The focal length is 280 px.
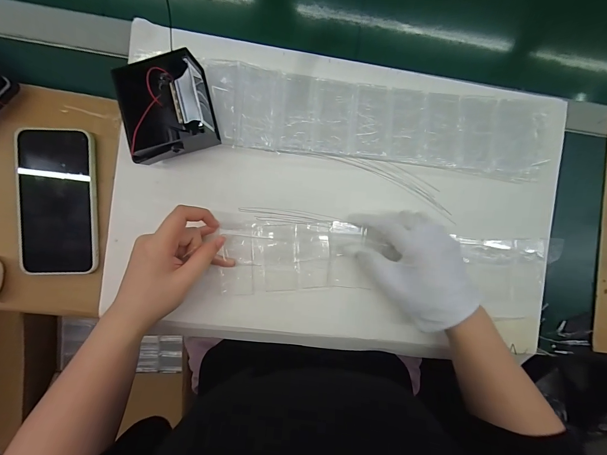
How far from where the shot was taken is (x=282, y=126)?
1.063 feet

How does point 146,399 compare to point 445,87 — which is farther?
point 146,399

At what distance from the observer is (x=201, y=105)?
297mm

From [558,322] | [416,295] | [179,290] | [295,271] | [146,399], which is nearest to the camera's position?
[179,290]

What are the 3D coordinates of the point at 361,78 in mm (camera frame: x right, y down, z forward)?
(71, -182, 339)

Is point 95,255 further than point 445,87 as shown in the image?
No

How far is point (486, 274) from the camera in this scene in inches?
14.47

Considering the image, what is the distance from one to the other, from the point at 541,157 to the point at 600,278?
19.5 cm

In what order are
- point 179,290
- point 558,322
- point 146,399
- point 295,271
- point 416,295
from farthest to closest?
1. point 146,399
2. point 558,322
3. point 295,271
4. point 416,295
5. point 179,290

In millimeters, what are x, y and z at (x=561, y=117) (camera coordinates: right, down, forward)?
(351, -149, 377)

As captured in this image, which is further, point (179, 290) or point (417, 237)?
point (417, 237)

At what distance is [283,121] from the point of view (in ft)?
1.063

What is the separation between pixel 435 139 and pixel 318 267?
21.6 cm

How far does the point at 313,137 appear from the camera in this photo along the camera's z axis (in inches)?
13.00

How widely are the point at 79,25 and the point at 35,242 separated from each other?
20.33 inches

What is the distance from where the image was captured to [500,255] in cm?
35.9

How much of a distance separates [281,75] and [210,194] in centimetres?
16.2

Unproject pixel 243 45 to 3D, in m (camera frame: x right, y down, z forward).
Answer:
(-0.074, -0.223, 0.342)

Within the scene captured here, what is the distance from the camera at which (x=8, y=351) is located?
0.667 m

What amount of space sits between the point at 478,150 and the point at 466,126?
0.034 meters

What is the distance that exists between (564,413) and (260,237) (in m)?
0.726

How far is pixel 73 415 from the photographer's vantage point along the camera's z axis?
0.257 m

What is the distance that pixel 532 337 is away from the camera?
0.378m
